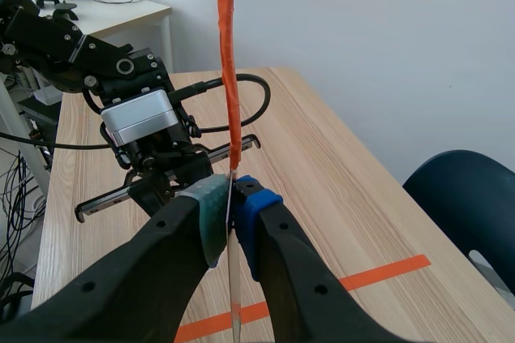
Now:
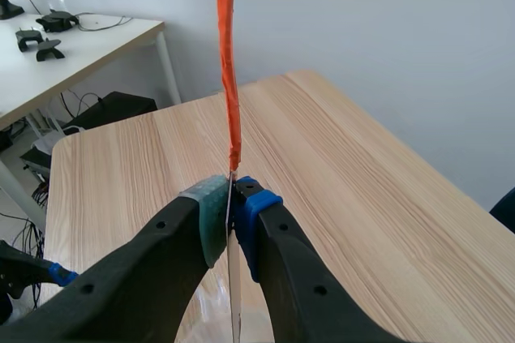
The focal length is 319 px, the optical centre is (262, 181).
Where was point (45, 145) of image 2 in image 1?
[45, 96]
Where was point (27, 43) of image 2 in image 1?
[44, 2]
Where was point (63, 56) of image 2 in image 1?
[77, 18]
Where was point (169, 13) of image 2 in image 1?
[177, 1]
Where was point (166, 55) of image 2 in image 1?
[168, 37]
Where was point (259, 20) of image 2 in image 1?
[253, 20]
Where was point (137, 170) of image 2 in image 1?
hidden
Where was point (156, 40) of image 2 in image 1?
[162, 23]
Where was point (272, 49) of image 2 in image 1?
[260, 47]
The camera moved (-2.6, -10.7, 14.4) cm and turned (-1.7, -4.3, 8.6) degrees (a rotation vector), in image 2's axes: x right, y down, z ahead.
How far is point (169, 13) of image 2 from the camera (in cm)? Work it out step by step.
Match in image 1: (177, 1)
Lens distortion: small
Without the rotation = (177, 1) rotated by (1.7, 4.3, -8.6) degrees = (175, 5)
Disparity in y = 5 - 13 = -8 px, too small to triangulate
Depth by eye: about 104.9 cm
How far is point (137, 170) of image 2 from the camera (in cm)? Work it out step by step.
Match in image 1: hidden, so can't triangulate
Depth by eye: about 56.7 cm
